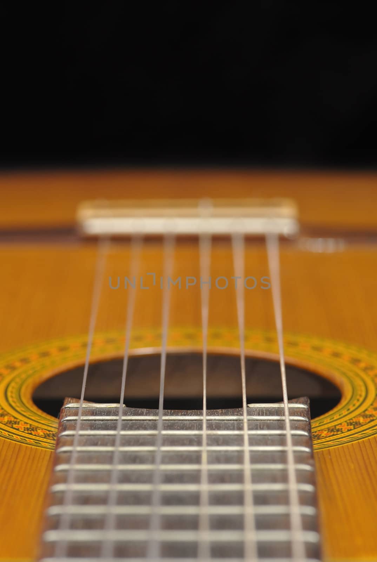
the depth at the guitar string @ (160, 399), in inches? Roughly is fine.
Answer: Somewhere near 11 in.
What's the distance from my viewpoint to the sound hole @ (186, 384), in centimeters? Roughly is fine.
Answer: Approximately 33 cm.
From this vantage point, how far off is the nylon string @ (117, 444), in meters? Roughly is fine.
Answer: About 0.27 m from the camera.
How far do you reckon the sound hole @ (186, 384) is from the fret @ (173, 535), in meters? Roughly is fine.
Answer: 0.09 m or so.
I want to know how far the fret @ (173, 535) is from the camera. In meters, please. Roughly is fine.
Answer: The depth is 0.24 m.
